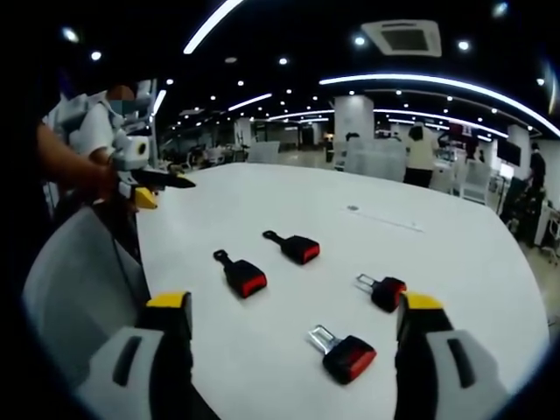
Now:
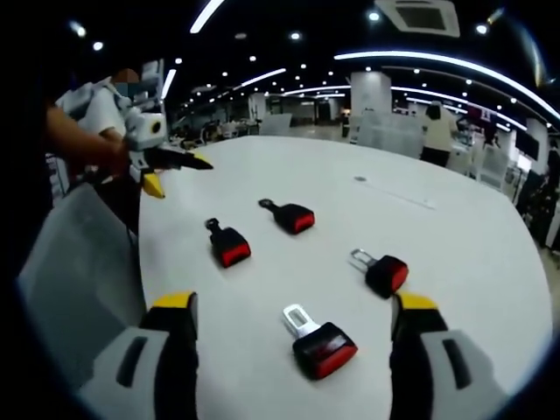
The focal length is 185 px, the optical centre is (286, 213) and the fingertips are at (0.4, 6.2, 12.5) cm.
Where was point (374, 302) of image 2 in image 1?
[380, 316]
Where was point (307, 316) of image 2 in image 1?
[329, 333]
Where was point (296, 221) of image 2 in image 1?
[304, 253]
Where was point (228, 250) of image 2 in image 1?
[246, 282]
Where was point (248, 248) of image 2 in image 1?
[264, 279]
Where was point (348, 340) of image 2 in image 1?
[369, 347]
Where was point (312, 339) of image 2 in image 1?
[339, 350]
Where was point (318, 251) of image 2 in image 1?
[327, 278]
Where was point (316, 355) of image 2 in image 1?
[345, 362]
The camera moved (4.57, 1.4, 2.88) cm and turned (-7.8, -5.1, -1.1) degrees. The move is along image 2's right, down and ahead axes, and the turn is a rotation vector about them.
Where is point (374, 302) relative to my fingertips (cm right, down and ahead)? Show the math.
Same point in image 1: (380, 316)
Lens distortion: too large to triangulate
Depth ≈ 18.9 cm
Right of the camera ≈ 10.7 cm
Down from the camera ≈ 10.8 cm
Offset = (right, down, depth) − fingertips = (10.7, 10.8, 18.9) − (0.4, 6.2, 12.5) = (10.3, 4.6, 6.4) cm
Between the fingers? no
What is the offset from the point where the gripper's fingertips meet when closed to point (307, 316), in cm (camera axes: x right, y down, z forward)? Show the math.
Same point in image 1: (329, 333)
Lens distortion: too large to triangulate
Depth ≈ 17.9 cm
Right of the camera ≈ 2.3 cm
Down from the camera ≈ 11.2 cm
Offset = (right, down, depth) − fingertips = (2.3, 11.2, 17.9) − (0.4, 6.2, 12.5) = (1.9, 5.0, 5.4) cm
Between the fingers? no
